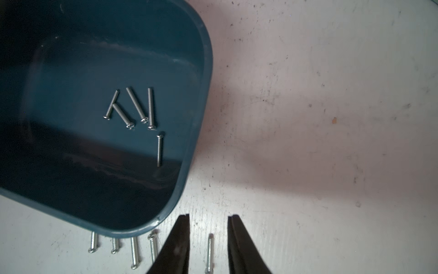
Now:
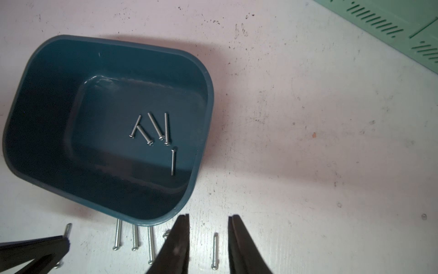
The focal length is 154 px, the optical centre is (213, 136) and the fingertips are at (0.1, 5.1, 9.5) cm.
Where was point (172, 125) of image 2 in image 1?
[158, 104]
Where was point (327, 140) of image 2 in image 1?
[349, 127]
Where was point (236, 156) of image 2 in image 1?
[237, 145]
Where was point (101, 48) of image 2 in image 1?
out of view
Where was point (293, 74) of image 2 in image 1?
[312, 41]
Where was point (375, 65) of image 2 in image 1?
[418, 32]
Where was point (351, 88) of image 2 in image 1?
[386, 62]
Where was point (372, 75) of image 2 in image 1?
[413, 45]
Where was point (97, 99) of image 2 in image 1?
[61, 68]
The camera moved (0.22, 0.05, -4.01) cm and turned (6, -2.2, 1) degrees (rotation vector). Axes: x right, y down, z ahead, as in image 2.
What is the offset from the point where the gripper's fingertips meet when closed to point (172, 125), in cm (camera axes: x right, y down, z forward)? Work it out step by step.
In image 1: (158, 104)
Lens distortion: small
Without the rotation = (158, 104) rotated by (-6, 2.2, -1) degrees = (165, 122)
Shift in x = 165 - 172 = -7 px, too small to triangulate
Depth by eye ≈ 21.7 cm
Right of the camera = (x - centre x) × depth / focal length = (172 - 213) × 21.7 / 154 = -5.8 cm
Down from the camera = (y - centre y) × depth / focal length = (125 - 136) × 21.7 / 154 = -1.5 cm
Offset = (right, down, depth) - fingertips = (-5.8, -1.5, 21.7) - (0.1, 5.1, 9.5) = (-5.9, -6.6, 12.2) cm
Would closing now pinch that exact spot? no
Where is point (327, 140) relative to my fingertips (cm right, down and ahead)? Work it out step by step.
In image 1: (349, 127)
Lens distortion: small
Without the rotation = (349, 127) rotated by (-6, 2.2, -1) degrees = (360, 141)
Shift in x = 360 - 327 = 33 px
Pixels from centre = 360 - 213 = 147 px
Depth = (focal length × move right - pixels from centre × move ahead) / shift = (154 × 0.22 - 147 × (-4.01)) / 33 = (33.88 - (-589.47)) / 33 = 623.35 / 33 = 18.9 cm
Right of the camera = (x - centre x) × depth / focal length = (327 - 213) × 18.9 / 154 = 14.0 cm
Down from the camera = (y - centre y) × depth / focal length = (140 - 136) × 18.9 / 154 = 0.5 cm
Offset = (right, down, depth) - fingertips = (14.0, 0.5, 18.9) - (0.1, 5.1, 9.5) = (13.9, -4.6, 9.4) cm
Would closing now pinch that exact spot? no
